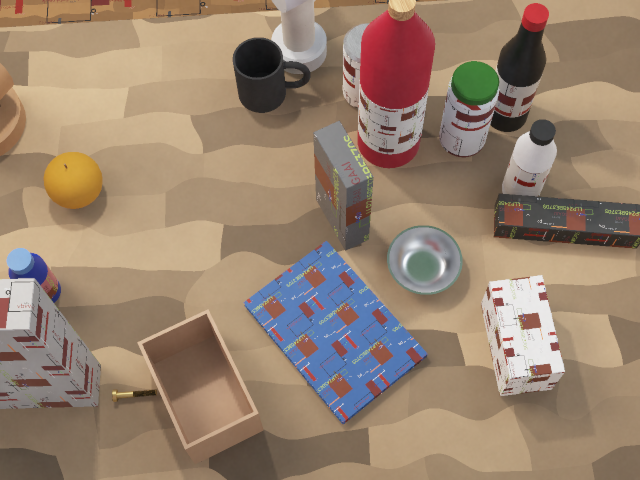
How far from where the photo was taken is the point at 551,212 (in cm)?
127.5

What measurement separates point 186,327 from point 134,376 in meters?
0.111

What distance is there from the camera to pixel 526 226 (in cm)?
126.7

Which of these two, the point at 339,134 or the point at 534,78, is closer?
the point at 339,134

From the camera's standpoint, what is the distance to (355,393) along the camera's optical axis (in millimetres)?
1208

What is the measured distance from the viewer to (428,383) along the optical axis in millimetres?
1225

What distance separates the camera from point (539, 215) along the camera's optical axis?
4.178 ft

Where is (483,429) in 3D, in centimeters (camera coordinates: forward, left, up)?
(120.0, -20.2, -23.4)

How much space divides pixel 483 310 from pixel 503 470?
203 millimetres

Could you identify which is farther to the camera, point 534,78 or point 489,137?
point 489,137

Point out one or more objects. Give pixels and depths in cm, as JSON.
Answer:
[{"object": "bin", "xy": [201, 386], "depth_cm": 122.4}, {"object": "bottle", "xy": [520, 70], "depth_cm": 123.8}]

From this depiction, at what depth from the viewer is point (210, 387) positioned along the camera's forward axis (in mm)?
1224

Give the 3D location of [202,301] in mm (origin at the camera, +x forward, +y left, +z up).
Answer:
(1274, 154, -81)

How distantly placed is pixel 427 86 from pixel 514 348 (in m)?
0.338

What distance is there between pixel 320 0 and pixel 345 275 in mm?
1153

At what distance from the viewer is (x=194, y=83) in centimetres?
141.2

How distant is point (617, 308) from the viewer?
1.261 m

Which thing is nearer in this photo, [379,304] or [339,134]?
[339,134]
